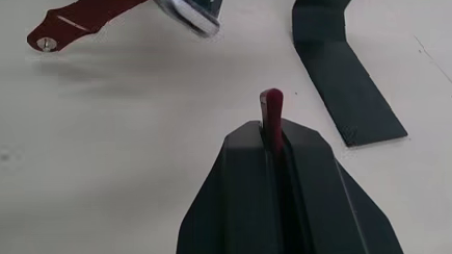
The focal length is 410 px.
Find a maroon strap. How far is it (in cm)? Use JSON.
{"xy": [82, 19], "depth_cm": 20.6}
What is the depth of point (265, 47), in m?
0.31
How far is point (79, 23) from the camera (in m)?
0.21
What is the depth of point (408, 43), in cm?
38.1
